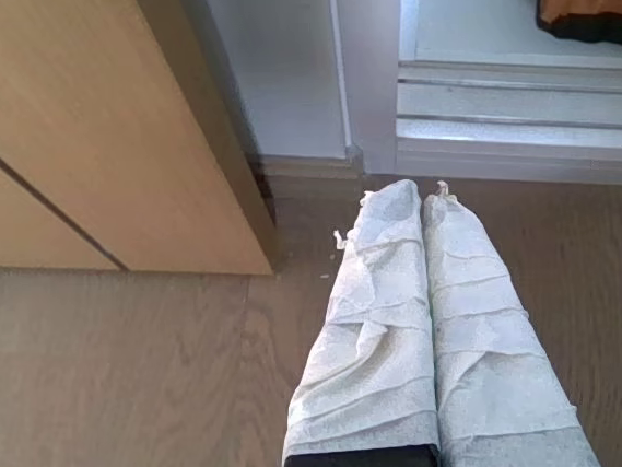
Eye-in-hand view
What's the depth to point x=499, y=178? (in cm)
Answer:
78.2cm
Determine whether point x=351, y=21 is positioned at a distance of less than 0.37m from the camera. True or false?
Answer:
false
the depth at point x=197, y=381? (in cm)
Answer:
72.7cm
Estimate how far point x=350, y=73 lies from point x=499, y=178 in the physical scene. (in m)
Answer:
0.261m
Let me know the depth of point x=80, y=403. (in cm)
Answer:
72.6cm
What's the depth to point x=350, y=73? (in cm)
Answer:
60.3cm
